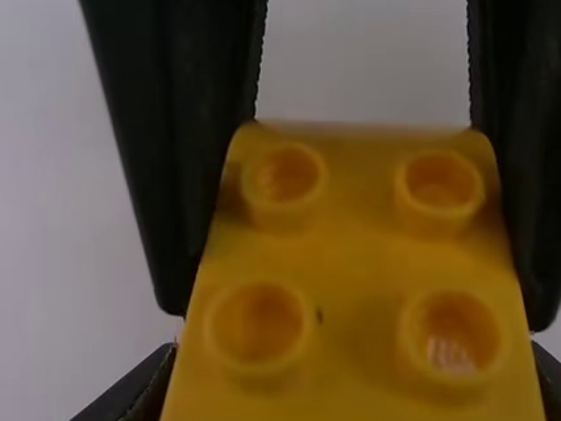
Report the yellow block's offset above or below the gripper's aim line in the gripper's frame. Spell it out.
three centimetres up
